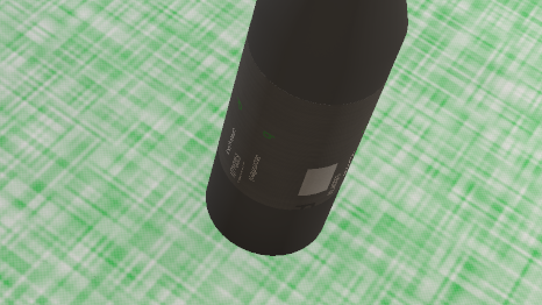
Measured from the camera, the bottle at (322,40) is 0.398m away.
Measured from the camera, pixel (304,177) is 0.462m away.
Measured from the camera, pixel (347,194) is 0.543m away.
